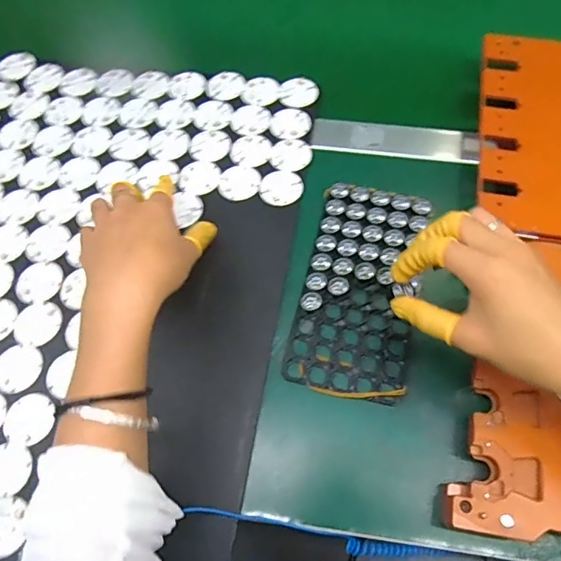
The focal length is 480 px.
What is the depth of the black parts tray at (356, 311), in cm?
42.1
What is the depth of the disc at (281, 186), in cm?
46.2
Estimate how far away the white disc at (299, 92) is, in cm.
50.5
